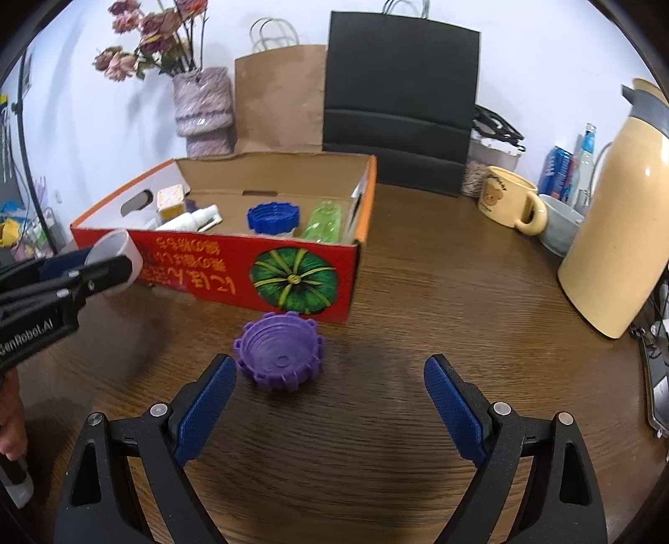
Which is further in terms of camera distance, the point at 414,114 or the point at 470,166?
the point at 470,166

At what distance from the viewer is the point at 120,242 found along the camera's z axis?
146 mm

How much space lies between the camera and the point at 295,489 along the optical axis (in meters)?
0.10

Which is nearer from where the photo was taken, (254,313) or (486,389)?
(486,389)

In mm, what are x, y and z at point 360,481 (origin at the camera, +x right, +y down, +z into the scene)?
(15, 103, 105)

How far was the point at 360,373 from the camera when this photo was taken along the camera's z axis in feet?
0.51

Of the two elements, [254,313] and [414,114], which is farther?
[414,114]

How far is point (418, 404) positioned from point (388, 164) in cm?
38.2

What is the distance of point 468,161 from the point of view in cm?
37.1

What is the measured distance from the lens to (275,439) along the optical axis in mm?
121

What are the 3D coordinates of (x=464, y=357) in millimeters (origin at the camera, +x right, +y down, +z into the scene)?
(97, 54, 164)

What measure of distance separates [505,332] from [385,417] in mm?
132

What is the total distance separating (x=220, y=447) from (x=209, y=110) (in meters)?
0.54

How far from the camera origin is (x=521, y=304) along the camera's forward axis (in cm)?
20.6

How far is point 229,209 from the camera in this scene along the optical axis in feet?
1.06

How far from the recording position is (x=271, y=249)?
0.480ft

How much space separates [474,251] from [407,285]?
0.12 metres

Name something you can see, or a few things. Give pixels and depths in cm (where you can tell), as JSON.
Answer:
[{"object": "grey bowl", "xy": [560, 226]}, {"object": "brown table", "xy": [439, 293], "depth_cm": 21.5}, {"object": "box", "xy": [188, 268], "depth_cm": 17.1}, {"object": "purple ridged cap", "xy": [279, 356], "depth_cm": 14.3}, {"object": "bear mug", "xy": [506, 197], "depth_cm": 30.9}, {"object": "cream thermos", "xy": [615, 234]}]
